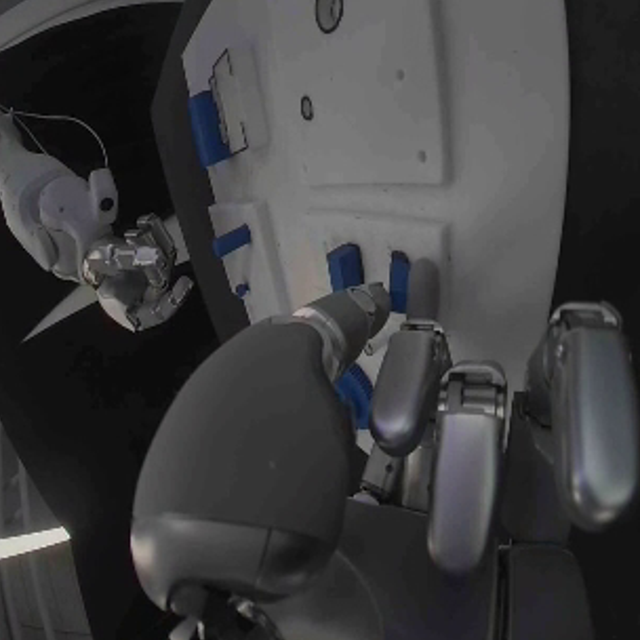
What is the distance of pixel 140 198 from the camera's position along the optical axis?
1222 mm

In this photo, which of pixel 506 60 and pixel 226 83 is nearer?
pixel 506 60

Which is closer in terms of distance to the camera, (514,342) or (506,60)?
(506,60)

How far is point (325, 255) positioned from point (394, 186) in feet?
0.238

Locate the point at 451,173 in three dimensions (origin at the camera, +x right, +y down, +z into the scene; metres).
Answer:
(0.059, -0.054, 0.114)

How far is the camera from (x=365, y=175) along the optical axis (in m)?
0.145

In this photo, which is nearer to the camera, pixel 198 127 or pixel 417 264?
pixel 417 264

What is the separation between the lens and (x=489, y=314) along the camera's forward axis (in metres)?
0.124

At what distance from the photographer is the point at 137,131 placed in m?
1.170

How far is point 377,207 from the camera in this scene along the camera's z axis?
0.515 feet

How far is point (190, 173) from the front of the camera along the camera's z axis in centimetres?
44.7

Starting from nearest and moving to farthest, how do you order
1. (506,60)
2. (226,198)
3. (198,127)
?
1. (506,60)
2. (198,127)
3. (226,198)

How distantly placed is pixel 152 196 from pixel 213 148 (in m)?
1.283

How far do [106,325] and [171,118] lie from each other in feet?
3.535

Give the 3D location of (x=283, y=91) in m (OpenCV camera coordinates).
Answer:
(-0.027, -0.123, 0.169)

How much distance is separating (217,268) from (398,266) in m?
0.412

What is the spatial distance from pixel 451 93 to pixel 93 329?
154.0 cm

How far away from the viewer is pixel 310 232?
0.206 metres

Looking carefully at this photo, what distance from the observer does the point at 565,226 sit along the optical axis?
8.2cm

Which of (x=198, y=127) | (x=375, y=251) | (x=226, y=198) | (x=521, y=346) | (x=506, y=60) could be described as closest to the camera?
(x=506, y=60)

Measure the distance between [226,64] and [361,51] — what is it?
0.134 metres

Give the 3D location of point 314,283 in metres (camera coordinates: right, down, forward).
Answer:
(-0.004, -0.024, 0.228)

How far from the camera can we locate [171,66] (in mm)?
369
